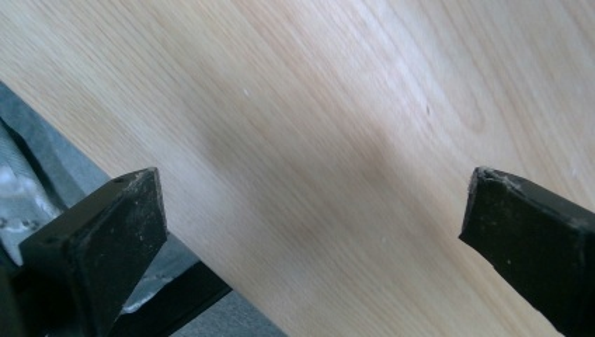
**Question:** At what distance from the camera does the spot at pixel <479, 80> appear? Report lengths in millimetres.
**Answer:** 117 mm

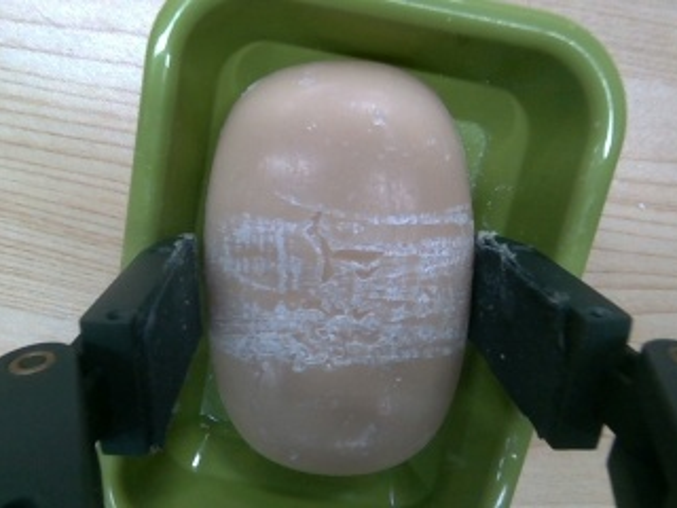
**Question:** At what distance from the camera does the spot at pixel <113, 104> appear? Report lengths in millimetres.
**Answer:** 116 mm

